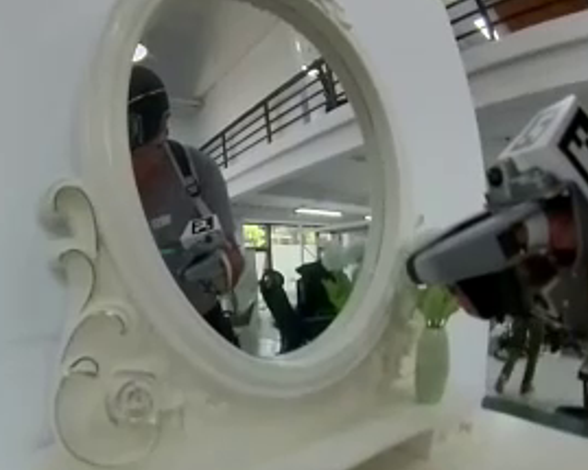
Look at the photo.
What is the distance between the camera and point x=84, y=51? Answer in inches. approximately 12.4 in
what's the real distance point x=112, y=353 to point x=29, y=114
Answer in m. approximately 0.266 m
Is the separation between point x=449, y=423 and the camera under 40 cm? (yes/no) no
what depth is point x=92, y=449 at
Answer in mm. approximately 237 mm
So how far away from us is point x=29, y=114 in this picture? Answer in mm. approximately 272 mm
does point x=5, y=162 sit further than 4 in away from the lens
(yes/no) yes
